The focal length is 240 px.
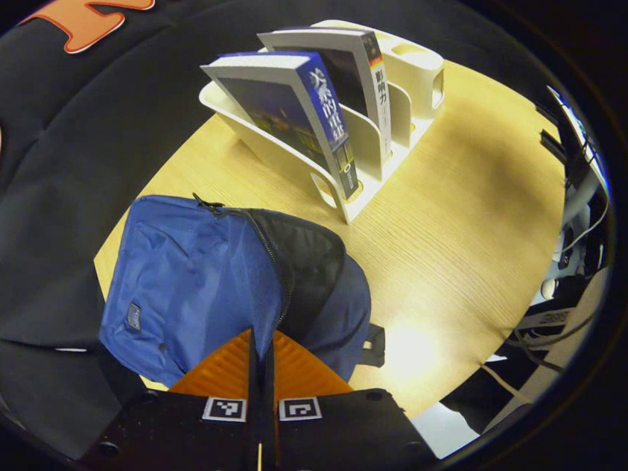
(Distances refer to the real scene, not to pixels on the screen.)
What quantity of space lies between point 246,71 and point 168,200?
251 millimetres

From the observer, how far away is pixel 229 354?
0.101 metres

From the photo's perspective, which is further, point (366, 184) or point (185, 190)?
point (185, 190)

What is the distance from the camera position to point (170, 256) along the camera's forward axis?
0.305m

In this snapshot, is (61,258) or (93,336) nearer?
(61,258)

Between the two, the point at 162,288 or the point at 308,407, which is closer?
the point at 308,407

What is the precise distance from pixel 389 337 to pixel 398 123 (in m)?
0.342

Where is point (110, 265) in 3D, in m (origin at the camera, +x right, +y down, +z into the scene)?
(-0.535, 0.095, 0.460)

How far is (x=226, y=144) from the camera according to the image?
46.6cm

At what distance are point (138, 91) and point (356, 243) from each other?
1.704 ft

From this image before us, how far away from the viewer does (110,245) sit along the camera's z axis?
0.478 m

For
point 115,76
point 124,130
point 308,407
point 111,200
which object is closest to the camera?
point 308,407

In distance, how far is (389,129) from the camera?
30.4 centimetres

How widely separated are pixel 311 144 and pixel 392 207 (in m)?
0.161

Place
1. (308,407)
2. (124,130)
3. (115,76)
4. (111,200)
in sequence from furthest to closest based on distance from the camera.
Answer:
(111,200) > (124,130) > (115,76) > (308,407)

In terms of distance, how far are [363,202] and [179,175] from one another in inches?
16.42

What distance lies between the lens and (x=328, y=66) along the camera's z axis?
0.718 feet

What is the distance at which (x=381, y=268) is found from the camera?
0.317 meters

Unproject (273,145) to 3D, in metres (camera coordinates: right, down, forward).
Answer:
(-0.041, -0.115, 0.248)

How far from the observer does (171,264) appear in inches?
11.90

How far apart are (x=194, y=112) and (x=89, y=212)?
0.395 m

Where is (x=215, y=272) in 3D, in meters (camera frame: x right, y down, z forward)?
(-0.128, 0.056, 0.291)

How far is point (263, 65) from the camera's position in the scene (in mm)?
152
